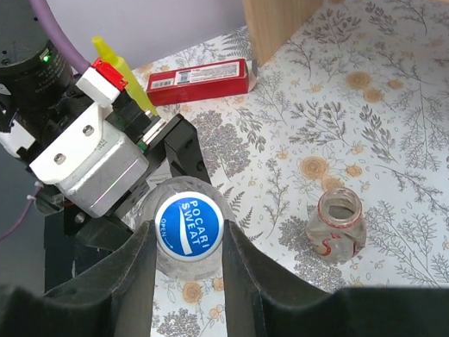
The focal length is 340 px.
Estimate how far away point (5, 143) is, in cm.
47.3
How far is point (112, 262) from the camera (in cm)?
9.5
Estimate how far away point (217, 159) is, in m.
0.565
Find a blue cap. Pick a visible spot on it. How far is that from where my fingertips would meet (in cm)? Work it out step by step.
Where the fingertips would meet: pixel (191, 228), depth ≈ 14.9 cm
Blue cap: pixel (189, 219), depth ≈ 14.0 cm
Forward = object depth - fingertip depth = 14.0 - 14.9 = -0.9 cm
Right of the fingertips ≈ -0.1 cm
Down from the fingertips ≈ -0.5 cm
Distance = √(forward² + right² + down²) = √((-0.9)² + (-0.1)² + (-0.5)²) = 1.0 cm
